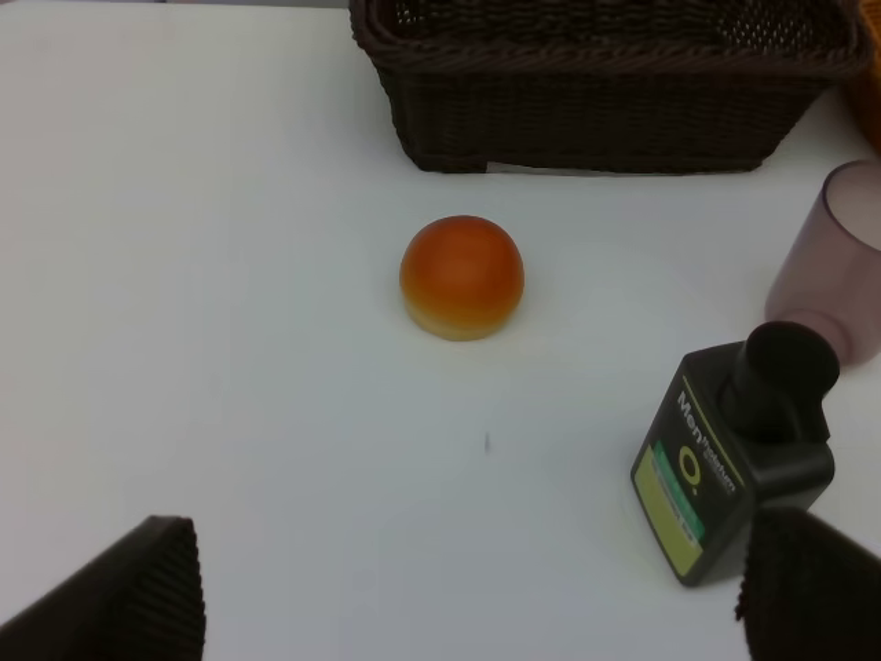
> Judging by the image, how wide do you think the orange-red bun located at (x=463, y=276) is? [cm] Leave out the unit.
6.5
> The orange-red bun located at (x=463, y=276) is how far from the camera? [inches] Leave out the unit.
16.6
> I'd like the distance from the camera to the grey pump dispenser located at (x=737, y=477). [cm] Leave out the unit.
30.6
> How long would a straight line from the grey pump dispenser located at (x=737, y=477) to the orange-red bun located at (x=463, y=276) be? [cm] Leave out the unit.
17.1
